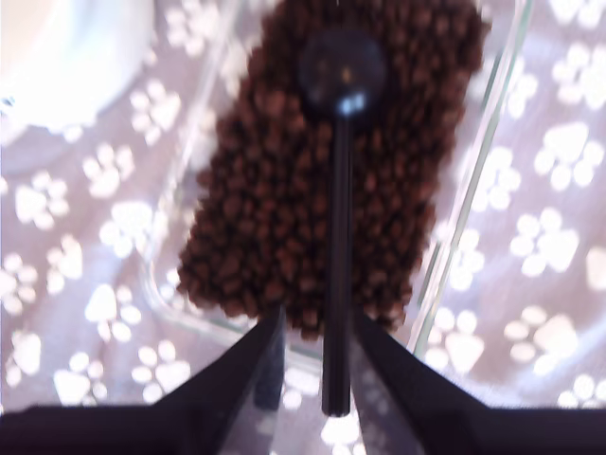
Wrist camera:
**Question:** Which one is less deep in the scene, the spot at 268,290 or the spot at 449,311? Answer in a sentence.
**Answer:** Of the spot at 268,290 and the spot at 449,311, the lower depth value goes to the spot at 268,290.

**Question:** Need to know the nearer one: the spot at 434,308 or the spot at 311,316. Answer in a sentence.
**Answer:** In the comparison between the spot at 434,308 and the spot at 311,316, the closer to the camera is the spot at 311,316.

**Question:** In this picture, how far from the camera is the spot at 97,219? A rough figure will do. Answer in a sentence.
**Answer:** In this image, the depth of the spot at 97,219 is roughly 236 mm.

**Question:** What distance is the spot at 34,140 from the camera at? A rough figure will do. Tell me briefly.
**Answer:** The depth of the spot at 34,140 is 247 mm.

**Question:** Depth to the spot at 42,190, please. A rough figure will do. Answer in a sentence.
**Answer:** From the lens, the spot at 42,190 is about 245 mm away.

